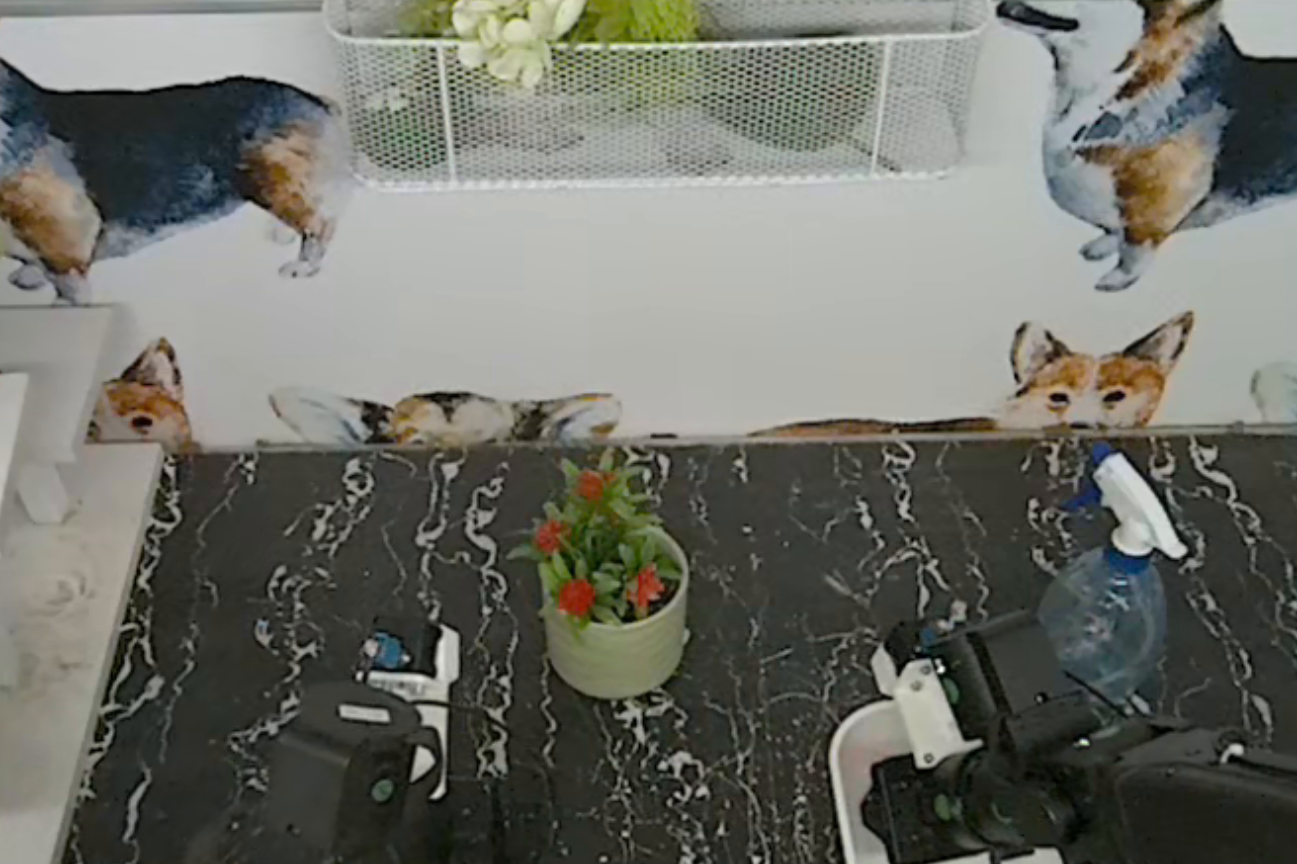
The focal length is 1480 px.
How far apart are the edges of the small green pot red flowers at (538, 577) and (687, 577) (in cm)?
10.3
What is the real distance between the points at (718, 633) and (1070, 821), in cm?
42.2
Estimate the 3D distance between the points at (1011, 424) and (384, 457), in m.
0.540
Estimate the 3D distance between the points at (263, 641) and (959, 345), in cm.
60.9
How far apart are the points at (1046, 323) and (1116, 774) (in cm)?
60.5
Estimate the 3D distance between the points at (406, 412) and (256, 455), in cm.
13.2
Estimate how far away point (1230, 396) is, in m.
1.265
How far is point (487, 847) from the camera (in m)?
0.763
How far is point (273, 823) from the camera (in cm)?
65.1
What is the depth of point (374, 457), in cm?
124.2
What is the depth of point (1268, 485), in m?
1.227
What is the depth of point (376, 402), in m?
1.260
